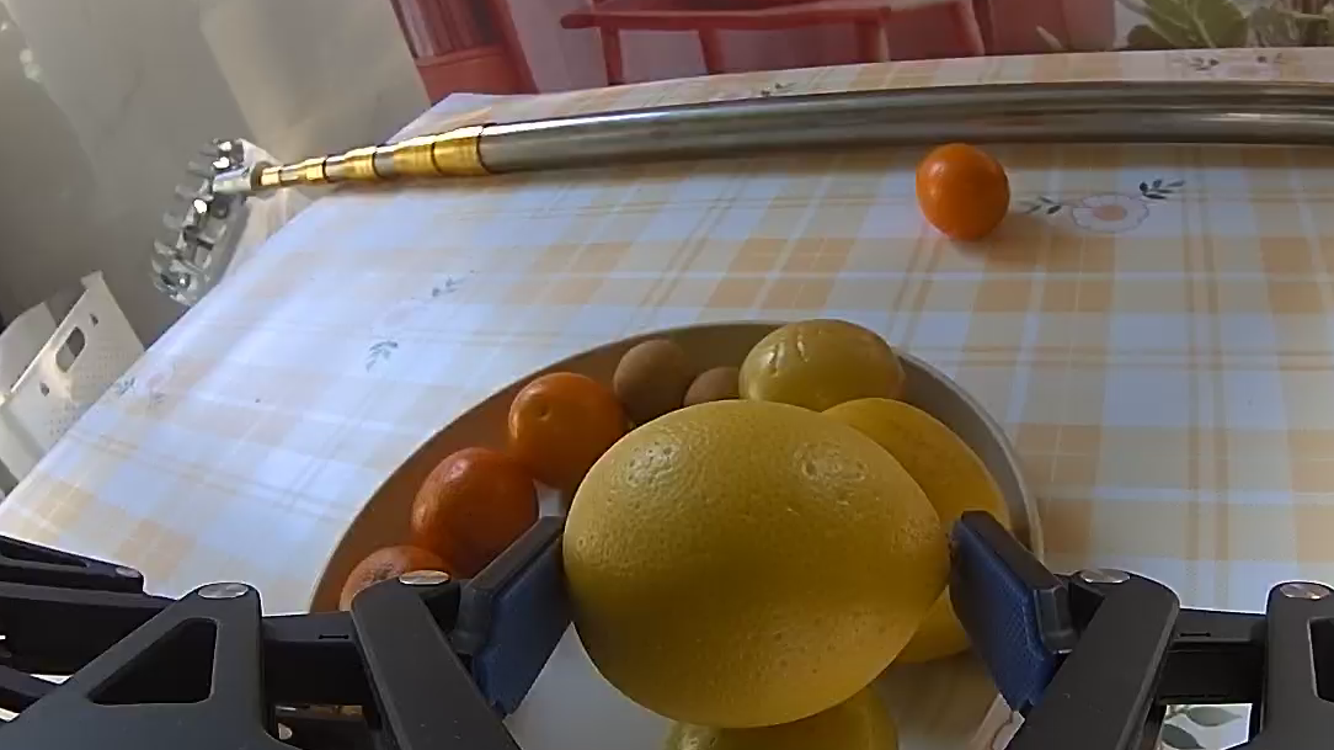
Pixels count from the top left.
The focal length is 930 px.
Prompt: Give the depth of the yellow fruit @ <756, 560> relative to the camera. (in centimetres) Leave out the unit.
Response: 11.4

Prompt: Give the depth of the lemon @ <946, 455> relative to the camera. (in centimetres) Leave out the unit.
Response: 19.5

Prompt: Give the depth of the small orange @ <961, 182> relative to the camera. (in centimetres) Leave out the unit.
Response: 34.5

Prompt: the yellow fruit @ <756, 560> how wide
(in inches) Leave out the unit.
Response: 1.9

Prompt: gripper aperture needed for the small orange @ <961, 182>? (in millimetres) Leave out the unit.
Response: 39

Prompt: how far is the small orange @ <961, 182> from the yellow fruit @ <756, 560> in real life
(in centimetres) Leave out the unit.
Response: 25.7

